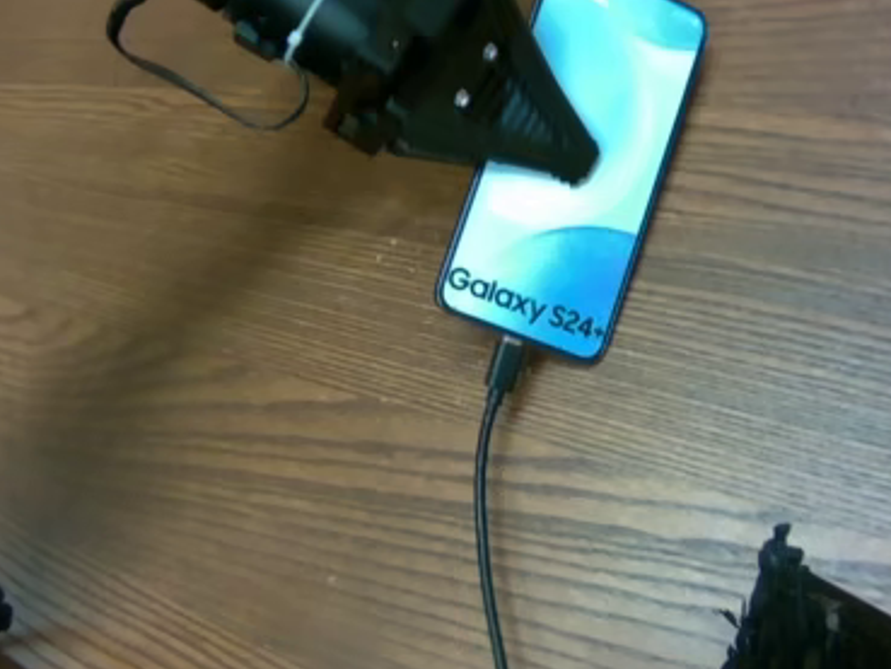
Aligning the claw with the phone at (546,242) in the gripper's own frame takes 7.1 centimeters right and 3.7 centimeters down.
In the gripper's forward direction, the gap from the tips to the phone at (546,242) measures 23.5 centimeters.
